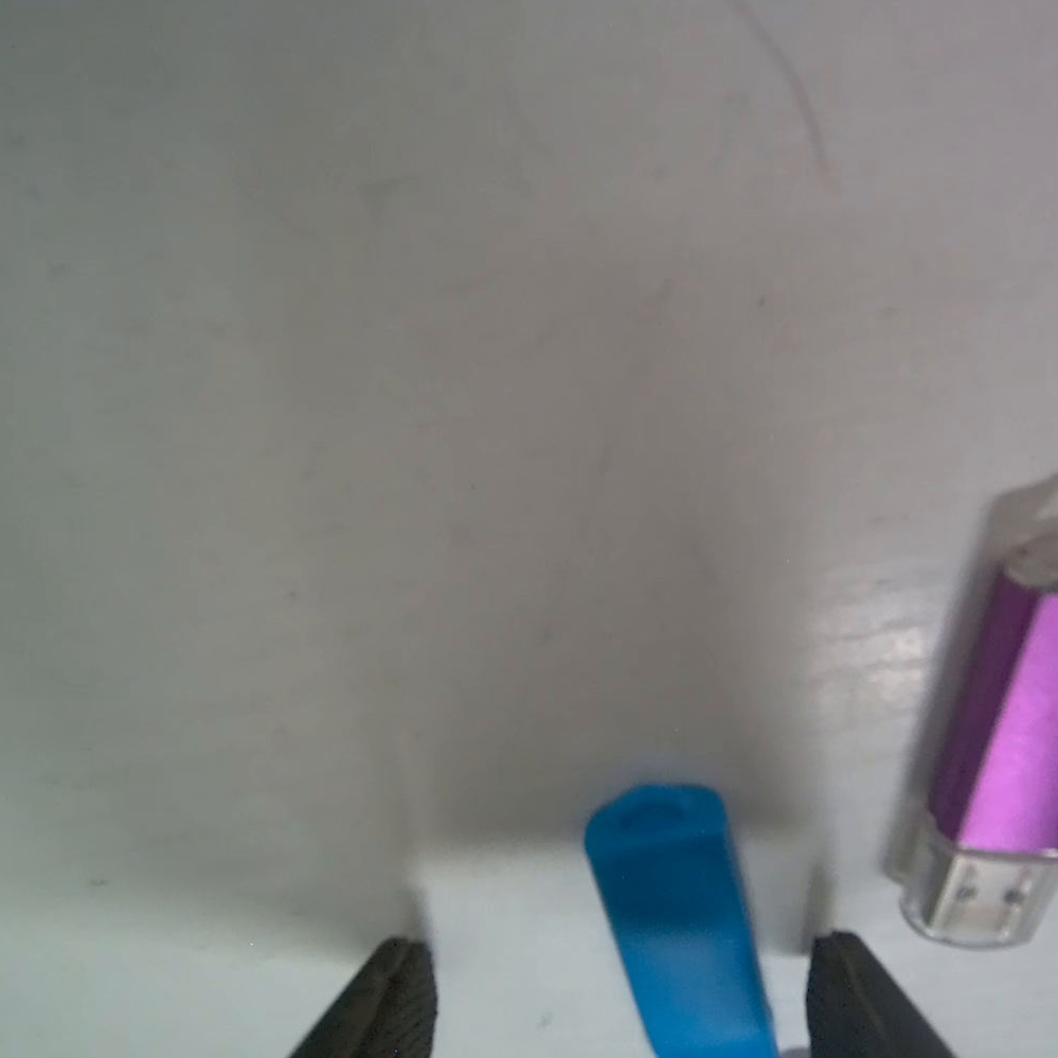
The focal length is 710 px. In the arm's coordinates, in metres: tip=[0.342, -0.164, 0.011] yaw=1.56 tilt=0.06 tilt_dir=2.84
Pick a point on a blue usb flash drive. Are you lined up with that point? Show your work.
Blue usb flash drive: pixel (678, 952)
Where the gripper would land: (631, 970)
Error right in the picture ≈ 0.006 m
Error up in the picture ≈ 0.006 m
Picture right, in the arm's axes = (cos(yaw), sin(yaw)) = (cos(1.56), sin(1.56)) = (0.011, 1.000)
Picture up, in the arm's axes = (-sin(yaw), cos(yaw)) = (-1.000, 0.011)
Move = error right * picture right + error up * picture up = 0.006 * (0.011, 1.000) + 0.006 * (-1.000, 0.011) = (-0.006, 0.006) m
Target = tip + move = (0.342, -0.164) + (-0.006, 0.006) = (0.336, -0.158) m
Distance to move = sqrt((-0.006)^2 + 0.006^2) = 0.008 m
Lined up (within 0.02 m)? 0.008 < 0.02, so yes
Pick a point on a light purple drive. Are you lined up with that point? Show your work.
Light purple drive: pixel (1043, 709)
Where the gripper would land: (631, 970)
Error right in the picture ≈ 0.044 m
Error up in the picture ≈ 0.041 m
Picture right, in the arm's axes = (cos(yaw), sin(yaw)) = (cos(1.56), sin(1.56)) = (0.011, 1.000)
Picture up, in the arm's axes = (-sin(yaw), cos(yaw)) = (-1.000, 0.011)
Move = error right * picture right + error up * picture up = 0.044 * (0.011, 1.000) + 0.041 * (-1.000, 0.011) = (-0.041, 0.044) m
Target = tip + move = (0.342, -0.164) + (-0.041, 0.044) = (0.301, -0.120) m
Distance to move = sqrt((-0.041)^2 + 0.044^2) = 0.060 m
Lined up (within 0.02 m)? 0.060 >= 0.02, so no
